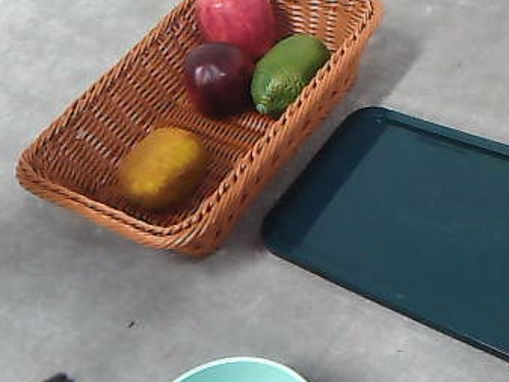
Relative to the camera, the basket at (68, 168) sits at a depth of 0.559 meters.
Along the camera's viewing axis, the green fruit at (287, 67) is 0.544 meters out.
